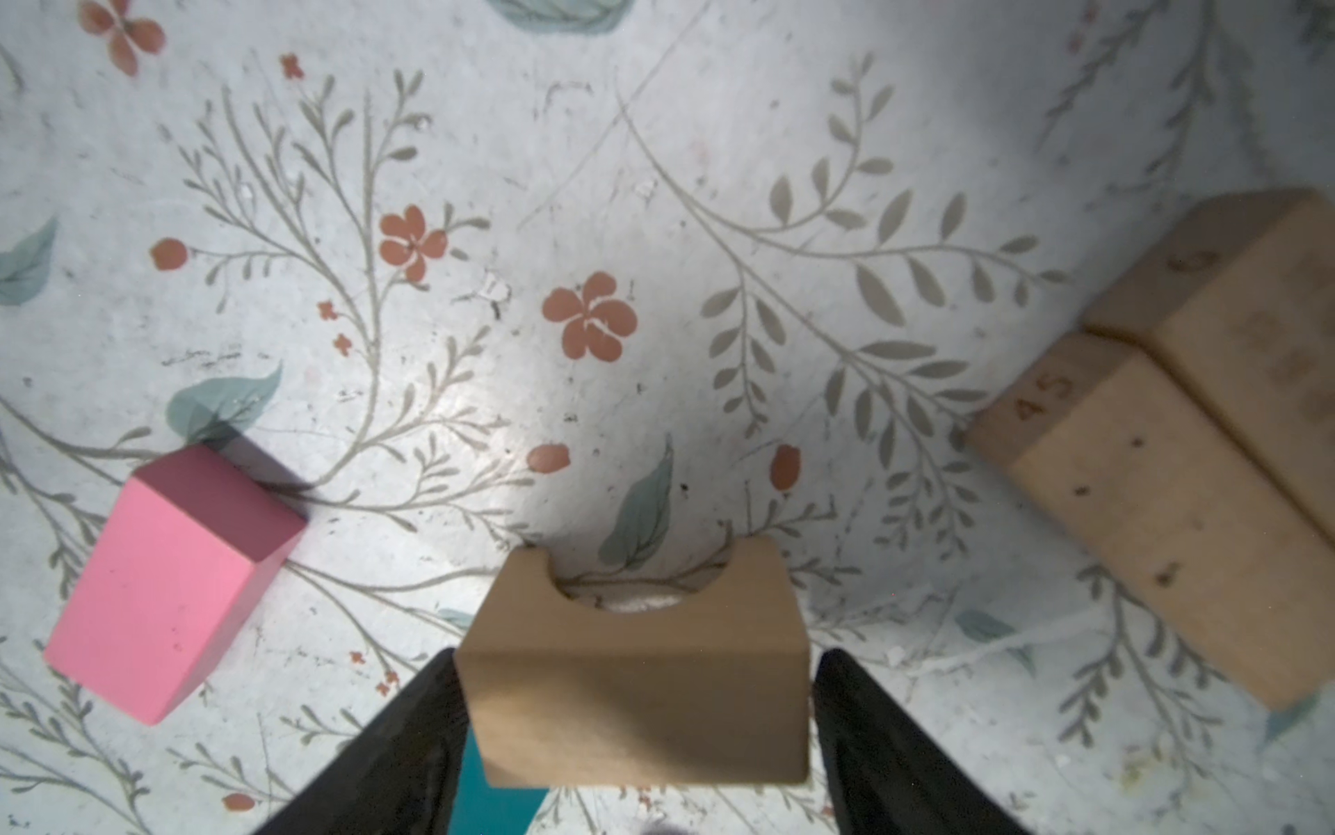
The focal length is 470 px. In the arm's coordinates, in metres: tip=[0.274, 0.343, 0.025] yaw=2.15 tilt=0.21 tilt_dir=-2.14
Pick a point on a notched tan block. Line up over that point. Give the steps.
Notched tan block: pixel (635, 694)
Where the gripper would land: (639, 674)
Error right in the picture ≈ 0.001 m
Error up in the picture ≈ 0.010 m (measured parallel to the ground, though from here the point appears below the landing spot)
Picture right, in the arm's axes = (cos(yaw), sin(yaw)) = (cos(2.15), sin(2.15)) = (-0.547, 0.837)
Picture up, in the arm's axes = (-sin(yaw), cos(yaw)) = (-0.837, -0.547)
Move = error right × picture right + error up × picture up = 0.001 × (-0.547, 0.837) + 0.010 × (-0.837, -0.547) = (-0.009, -0.005) m
New position = tip + move = (0.274, 0.343) + (-0.009, -0.005) = (0.265, 0.338) m
Distance to move = √((-0.009)² + (-0.005)²) = 0.010 m
Lined up to begin with (within 0.02 m)? 0.010 < 0.02, so yes
